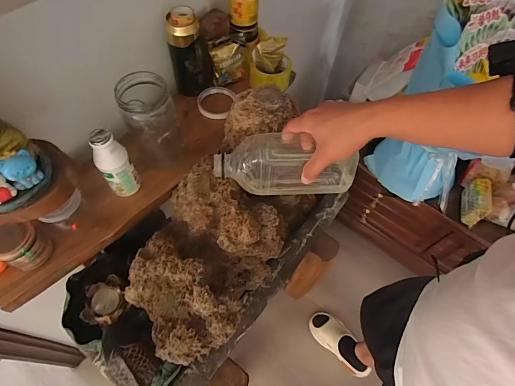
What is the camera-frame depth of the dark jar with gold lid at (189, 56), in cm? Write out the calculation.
Edge pixels: (177, 5), (196, 96)
Physical span across the view ~ 18.8 cm
Span in pixels = sqrt((196 - 177)**2 + (96 - 5)**2) = 93 px
Focal length ~ 320 px
Depth = focal length * physical span / span in pixels = 320 * 18.8 / 93 = 64.7 cm
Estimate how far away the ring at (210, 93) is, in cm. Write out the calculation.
Edge pixels: (196, 99), (235, 99)
Physical span across the view ~ 8.5 cm
Span in pixels = 235 - 196 = 39 px
Depth = focal length * physical span / span in pixels = 320 * 8.5 / 39 = 69.7 cm
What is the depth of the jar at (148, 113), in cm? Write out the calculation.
Edge pixels: (133, 72), (171, 165)
Physical span across the view ~ 17.8 cm
Span in pixels = sqrt((171 - 133)**2 + (165 - 72)**2) = 100 px
Depth = focal length * physical span / span in pixels = 320 * 17.8 / 100 = 57.0 cm
